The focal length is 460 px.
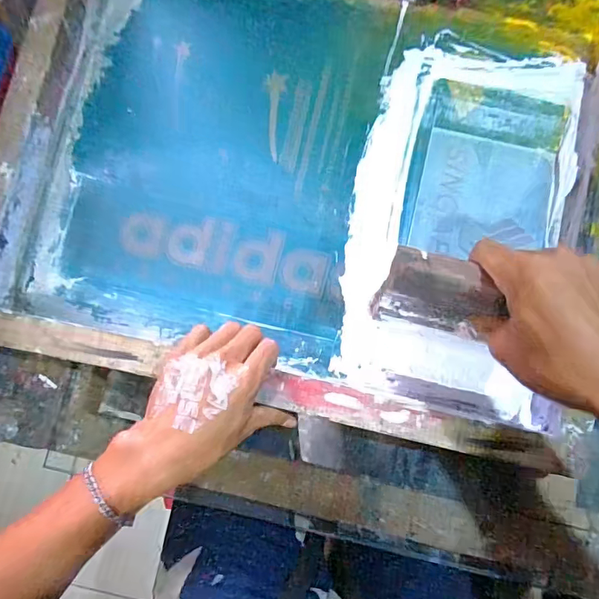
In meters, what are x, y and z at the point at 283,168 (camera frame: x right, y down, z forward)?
(-0.014, -0.124, 0.474)

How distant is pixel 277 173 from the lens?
47.4 cm

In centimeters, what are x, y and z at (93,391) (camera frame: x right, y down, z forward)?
(-20.0, 9.3, 45.7)

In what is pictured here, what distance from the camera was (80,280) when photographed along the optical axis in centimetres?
46.0

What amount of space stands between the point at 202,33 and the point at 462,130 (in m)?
0.274

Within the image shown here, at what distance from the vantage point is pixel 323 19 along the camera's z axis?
0.498 m

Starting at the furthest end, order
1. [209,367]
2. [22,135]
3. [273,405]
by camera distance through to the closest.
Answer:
[22,135] → [273,405] → [209,367]

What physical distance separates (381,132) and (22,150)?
0.328 meters

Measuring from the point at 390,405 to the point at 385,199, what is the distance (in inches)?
7.82

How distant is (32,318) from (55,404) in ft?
0.284

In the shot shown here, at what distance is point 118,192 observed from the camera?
478 millimetres

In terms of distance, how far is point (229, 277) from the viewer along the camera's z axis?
45.9cm

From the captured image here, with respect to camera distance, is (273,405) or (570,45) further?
(570,45)

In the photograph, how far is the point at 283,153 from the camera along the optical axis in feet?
1.565

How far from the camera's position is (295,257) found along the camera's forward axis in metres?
0.454

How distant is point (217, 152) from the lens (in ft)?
1.608

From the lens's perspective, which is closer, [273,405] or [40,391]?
[273,405]

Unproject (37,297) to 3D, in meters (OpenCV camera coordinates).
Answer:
(-0.247, 0.003, 0.456)

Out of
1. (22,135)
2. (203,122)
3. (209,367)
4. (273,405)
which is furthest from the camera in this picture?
(203,122)

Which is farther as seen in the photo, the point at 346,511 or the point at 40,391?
the point at 40,391

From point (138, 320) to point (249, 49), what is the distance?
0.289 meters

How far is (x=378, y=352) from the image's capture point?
0.417 metres

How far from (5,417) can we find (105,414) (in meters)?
0.090
